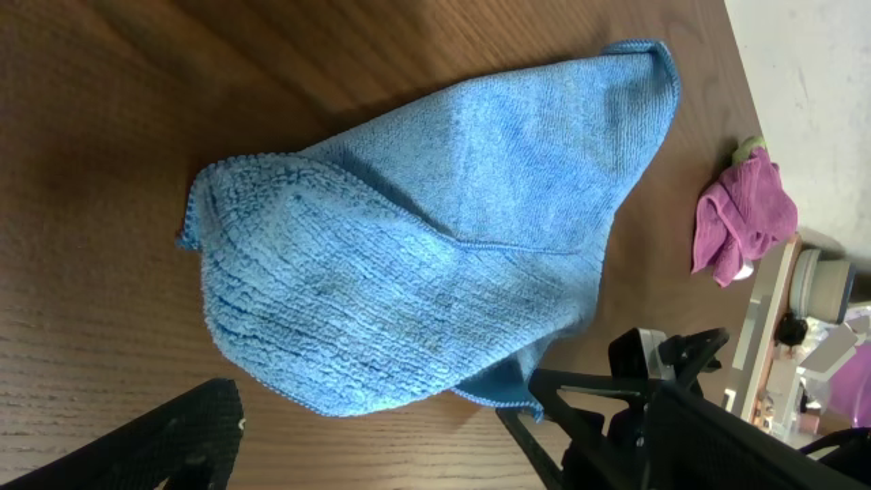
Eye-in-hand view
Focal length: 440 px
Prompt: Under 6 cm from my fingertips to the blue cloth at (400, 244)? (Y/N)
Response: N.

